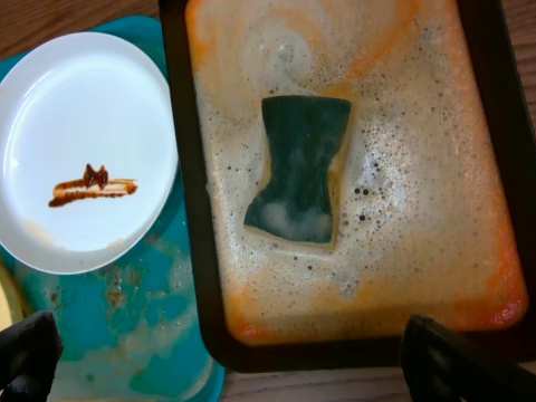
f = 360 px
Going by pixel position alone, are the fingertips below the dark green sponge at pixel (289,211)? Yes.
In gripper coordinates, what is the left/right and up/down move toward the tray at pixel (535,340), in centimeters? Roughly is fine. 15 cm right, then 6 cm down.
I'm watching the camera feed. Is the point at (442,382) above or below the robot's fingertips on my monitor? Below.
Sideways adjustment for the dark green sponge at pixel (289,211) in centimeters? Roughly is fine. 4 cm right.
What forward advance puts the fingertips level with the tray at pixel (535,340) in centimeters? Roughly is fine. Roughly 6 cm.
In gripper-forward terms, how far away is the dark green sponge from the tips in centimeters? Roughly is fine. Roughly 12 cm.
